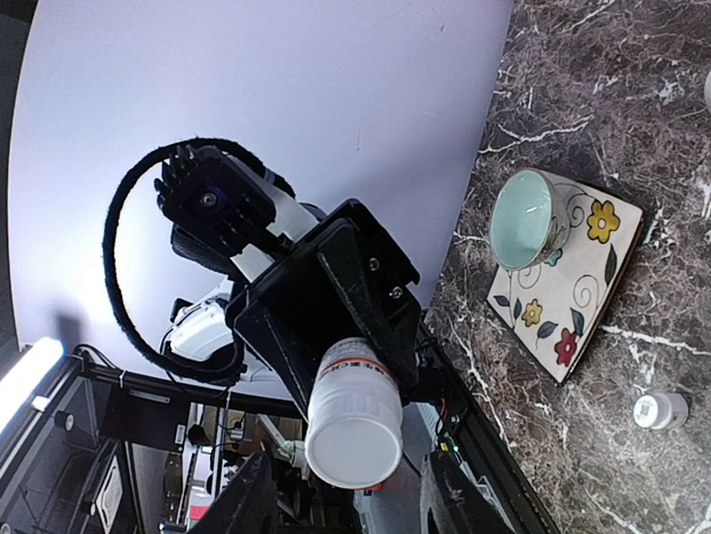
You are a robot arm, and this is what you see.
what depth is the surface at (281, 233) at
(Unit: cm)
The depth is 20.4 cm.
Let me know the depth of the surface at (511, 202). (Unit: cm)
45.5 cm or so.
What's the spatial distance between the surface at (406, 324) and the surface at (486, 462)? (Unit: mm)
About 410 mm apart.
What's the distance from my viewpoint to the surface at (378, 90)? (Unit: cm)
67.3 cm or so.
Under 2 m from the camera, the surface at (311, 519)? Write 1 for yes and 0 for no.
0
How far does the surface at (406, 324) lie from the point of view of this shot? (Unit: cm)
That's 18.7 cm.
